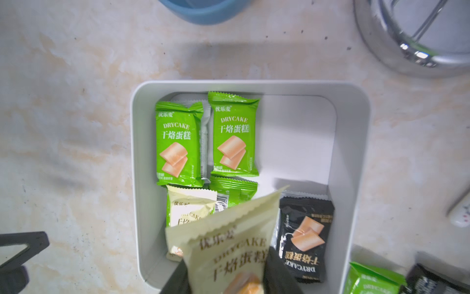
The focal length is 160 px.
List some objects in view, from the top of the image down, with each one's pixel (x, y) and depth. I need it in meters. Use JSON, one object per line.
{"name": "blue bowl", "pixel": [224, 11], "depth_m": 0.131}
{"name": "green snack packet", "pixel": [178, 126], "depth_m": 0.159}
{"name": "white plastic bin", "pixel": [311, 136], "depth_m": 0.171}
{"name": "green snack packet", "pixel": [234, 140], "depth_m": 0.162}
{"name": "green snack packet", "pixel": [231, 192], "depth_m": 0.176}
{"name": "black snack packet", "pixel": [305, 223], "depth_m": 0.150}
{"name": "green snack packet", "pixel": [361, 279], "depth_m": 0.169}

